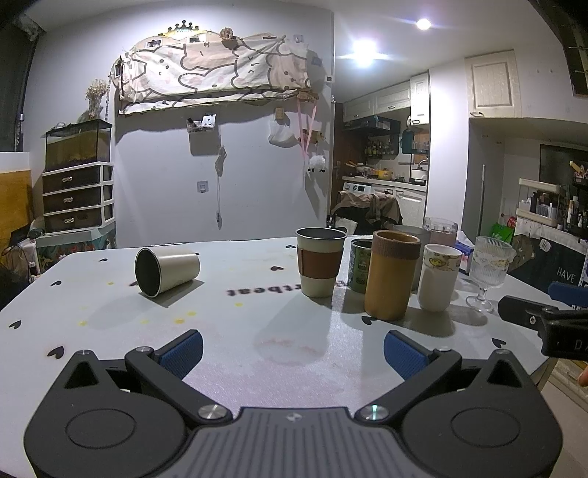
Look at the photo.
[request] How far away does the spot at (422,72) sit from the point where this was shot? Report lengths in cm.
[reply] 171.6
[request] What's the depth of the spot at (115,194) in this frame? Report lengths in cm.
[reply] 111.2
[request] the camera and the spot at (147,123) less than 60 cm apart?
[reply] Nope.
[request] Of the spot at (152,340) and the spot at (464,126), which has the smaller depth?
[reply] spot at (152,340)
